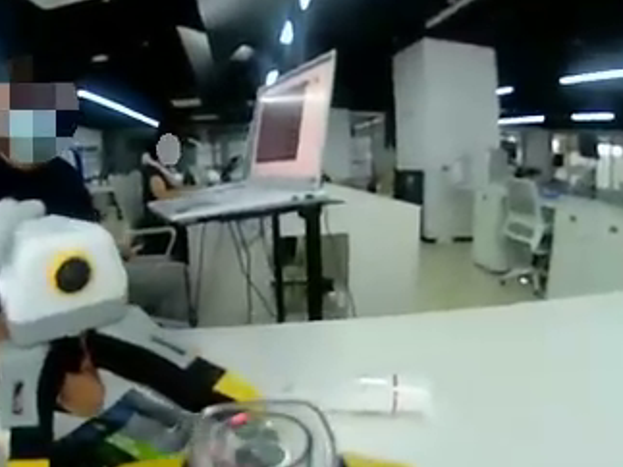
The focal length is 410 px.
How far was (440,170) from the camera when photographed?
4555 mm

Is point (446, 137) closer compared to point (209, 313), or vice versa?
point (209, 313)

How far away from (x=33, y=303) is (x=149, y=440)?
0.203m

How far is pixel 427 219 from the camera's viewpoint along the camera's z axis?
466.4 centimetres

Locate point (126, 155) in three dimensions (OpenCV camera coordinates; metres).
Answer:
(-2.337, -1.064, 4.765)

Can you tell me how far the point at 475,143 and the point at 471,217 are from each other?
2.889 feet

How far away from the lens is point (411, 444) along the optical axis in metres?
0.317

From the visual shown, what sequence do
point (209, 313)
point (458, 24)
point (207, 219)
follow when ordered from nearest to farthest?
point (207, 219) < point (209, 313) < point (458, 24)

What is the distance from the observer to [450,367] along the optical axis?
452mm

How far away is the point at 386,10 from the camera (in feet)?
13.295

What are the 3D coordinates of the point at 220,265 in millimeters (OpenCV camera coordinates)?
(-443, 153, 1945)

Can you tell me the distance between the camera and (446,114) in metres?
4.491

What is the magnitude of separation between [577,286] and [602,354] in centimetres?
244.8

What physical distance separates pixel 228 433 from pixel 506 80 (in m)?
5.984

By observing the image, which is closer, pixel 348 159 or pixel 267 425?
pixel 267 425

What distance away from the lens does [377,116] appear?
521.6cm

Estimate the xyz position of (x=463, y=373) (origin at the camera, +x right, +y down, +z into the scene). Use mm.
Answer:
(185, 160, 438)

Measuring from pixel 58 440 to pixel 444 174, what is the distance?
185.46 inches

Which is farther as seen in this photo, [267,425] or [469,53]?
[469,53]

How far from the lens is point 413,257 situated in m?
2.151

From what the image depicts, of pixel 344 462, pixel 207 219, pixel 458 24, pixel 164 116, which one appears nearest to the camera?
pixel 344 462

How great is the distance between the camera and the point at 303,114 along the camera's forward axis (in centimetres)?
73.0

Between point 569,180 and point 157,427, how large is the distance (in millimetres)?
5333
